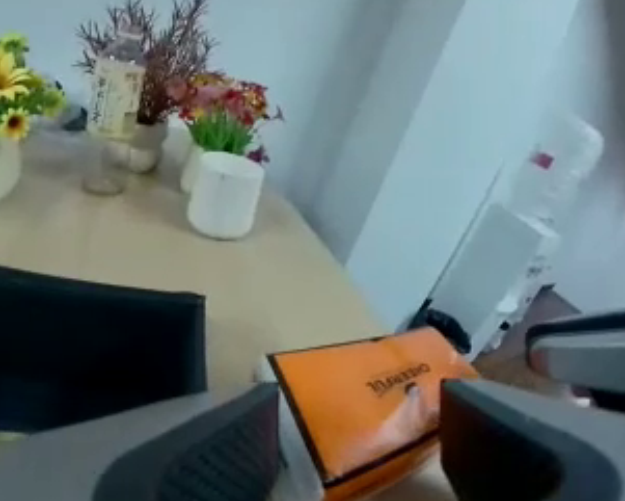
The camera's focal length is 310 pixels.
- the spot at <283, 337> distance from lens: 0.298 metres.
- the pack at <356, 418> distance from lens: 0.160 metres.
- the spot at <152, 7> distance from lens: 0.585 metres.
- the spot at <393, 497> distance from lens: 0.188 metres.
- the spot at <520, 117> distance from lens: 0.893 metres.
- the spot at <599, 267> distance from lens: 3.079 metres.
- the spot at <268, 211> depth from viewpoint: 0.529 metres.
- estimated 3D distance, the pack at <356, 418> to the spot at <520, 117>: 1.155 metres.
